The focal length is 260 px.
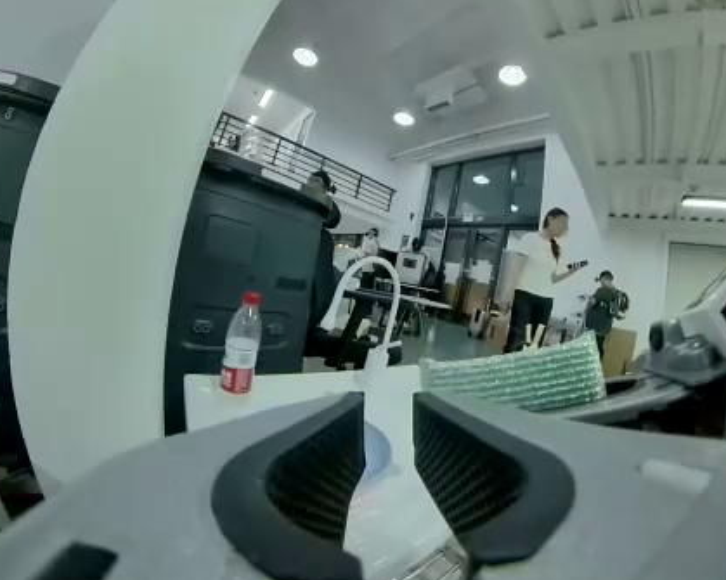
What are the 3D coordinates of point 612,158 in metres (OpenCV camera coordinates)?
(2.896, -1.502, 2.031)

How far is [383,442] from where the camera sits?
46.6cm

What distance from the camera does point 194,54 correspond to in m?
0.235

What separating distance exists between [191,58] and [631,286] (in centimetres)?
572.3

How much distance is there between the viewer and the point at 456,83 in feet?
14.661

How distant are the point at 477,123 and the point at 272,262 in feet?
22.695

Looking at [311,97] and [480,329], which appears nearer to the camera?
[480,329]

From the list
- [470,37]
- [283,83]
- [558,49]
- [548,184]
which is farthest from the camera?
[283,83]

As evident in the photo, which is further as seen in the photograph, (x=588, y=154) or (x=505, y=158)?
(x=505, y=158)

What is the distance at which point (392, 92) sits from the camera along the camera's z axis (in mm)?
5177

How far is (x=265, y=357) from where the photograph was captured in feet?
2.761

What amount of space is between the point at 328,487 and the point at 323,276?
135.3 cm

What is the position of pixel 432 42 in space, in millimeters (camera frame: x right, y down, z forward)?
(1173, -4538, 3481)

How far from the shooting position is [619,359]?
2.928 metres

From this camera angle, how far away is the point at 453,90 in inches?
184.74

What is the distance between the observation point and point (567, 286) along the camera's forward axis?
4.129 metres

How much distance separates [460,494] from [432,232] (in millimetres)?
7796

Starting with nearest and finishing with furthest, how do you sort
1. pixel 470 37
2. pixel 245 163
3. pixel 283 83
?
pixel 245 163 → pixel 470 37 → pixel 283 83

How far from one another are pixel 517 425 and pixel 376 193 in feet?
27.118

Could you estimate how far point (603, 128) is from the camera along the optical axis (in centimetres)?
165.6

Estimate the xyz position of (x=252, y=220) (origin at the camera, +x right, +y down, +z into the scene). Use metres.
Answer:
(-0.332, -0.201, 0.738)

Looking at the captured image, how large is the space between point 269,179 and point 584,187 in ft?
12.689

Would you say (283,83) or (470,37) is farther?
(283,83)
